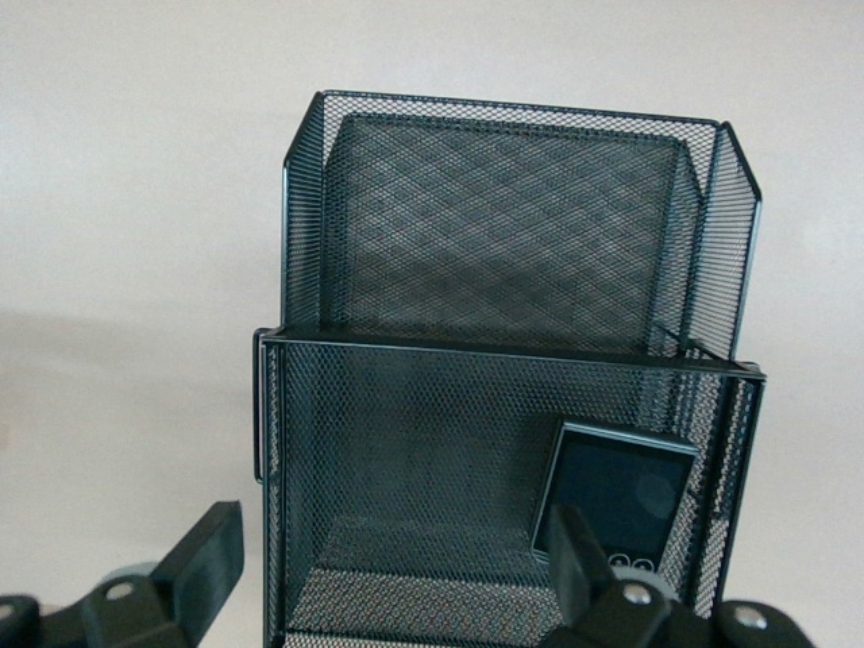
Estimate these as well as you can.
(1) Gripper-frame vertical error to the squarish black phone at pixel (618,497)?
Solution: 4.5 cm down
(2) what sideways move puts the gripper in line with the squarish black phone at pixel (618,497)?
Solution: 11.0 cm to the right
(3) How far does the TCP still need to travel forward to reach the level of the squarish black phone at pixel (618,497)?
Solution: 10.9 cm
